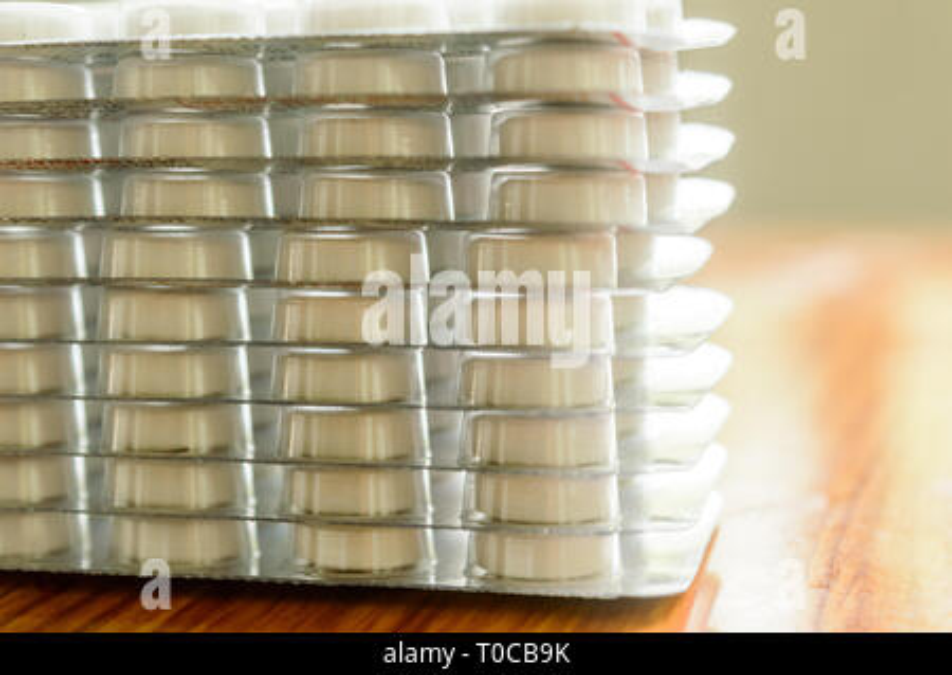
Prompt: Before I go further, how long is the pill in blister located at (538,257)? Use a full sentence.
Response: Physically, the pill in blister located at (538,257) is about 1.2cm in length.

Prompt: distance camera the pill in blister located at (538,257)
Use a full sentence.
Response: The depth of the pill in blister located at (538,257) is 14.2cm.

